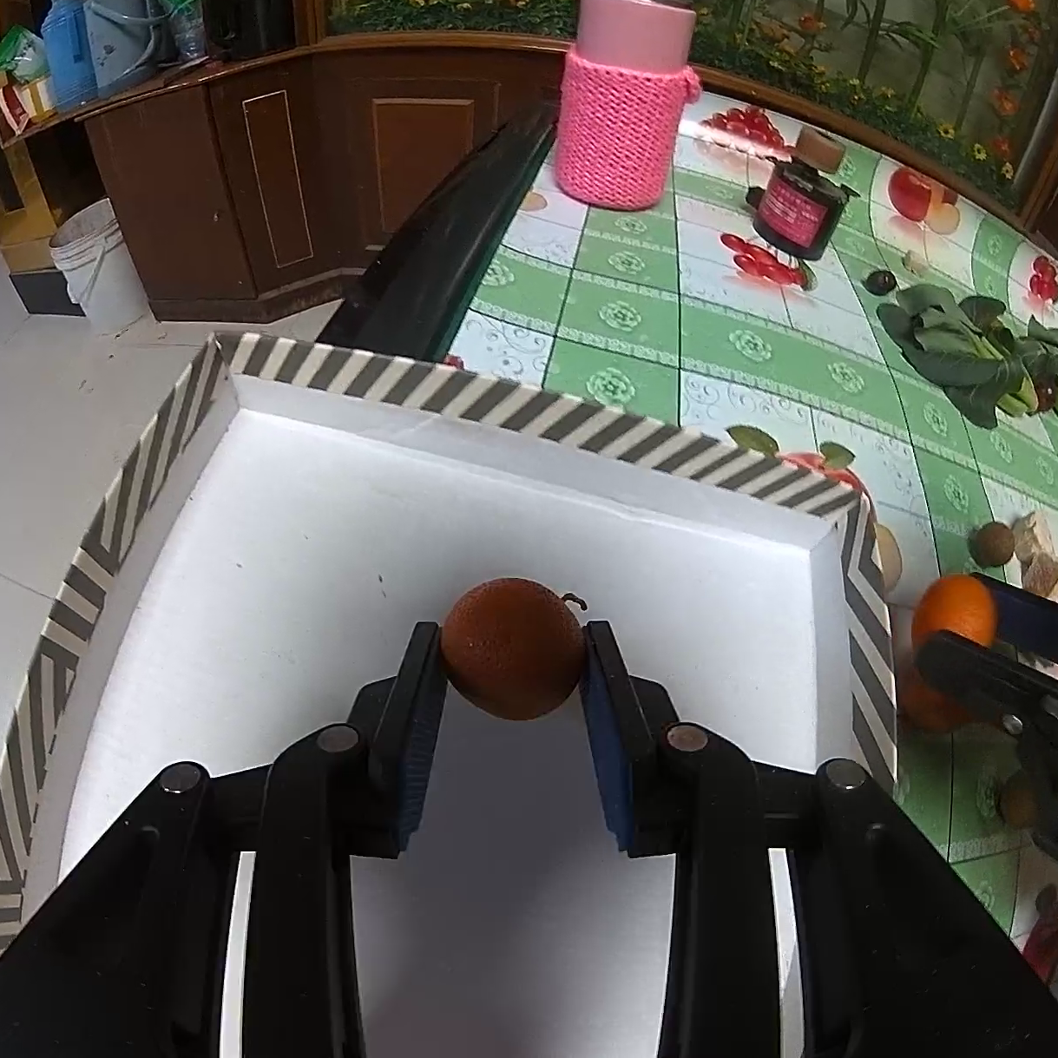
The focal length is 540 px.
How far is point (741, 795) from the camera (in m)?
0.06
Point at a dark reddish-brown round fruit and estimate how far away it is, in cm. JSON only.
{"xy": [509, 640], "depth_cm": 10.4}
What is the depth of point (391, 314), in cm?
22.3
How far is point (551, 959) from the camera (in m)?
0.10
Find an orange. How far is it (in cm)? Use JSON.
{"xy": [958, 605], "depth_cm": 11.2}
